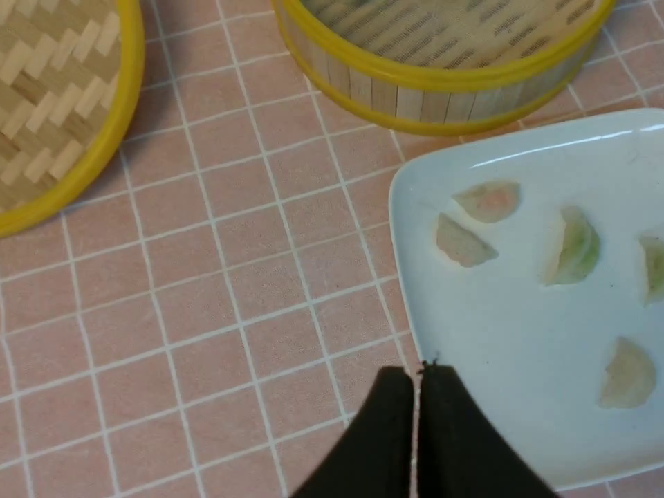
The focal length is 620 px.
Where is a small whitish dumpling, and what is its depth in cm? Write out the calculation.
Location: (490, 199)
Edges: (464, 210), (519, 192)
Span in pixels = √((519 - 464)² + (210 - 192)²) = 58 px
Actual span ≈ 4.2 cm
Depth = focal length × actual span / span in pixels = 620 × 4.2 / 58 = 44.9 cm
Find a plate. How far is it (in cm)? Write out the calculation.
Location: (523, 334)
Edges: (535, 128), (642, 470)
Span in pixels = √((642 - 535)² + (470 - 128)²) = 358 px
Actual span ≈ 23.9 cm
Depth = focal length × actual span / span in pixels = 620 × 23.9 / 358 = 41.4 cm
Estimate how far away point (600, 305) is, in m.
0.43
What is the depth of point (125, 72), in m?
0.41
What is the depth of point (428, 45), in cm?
45.7
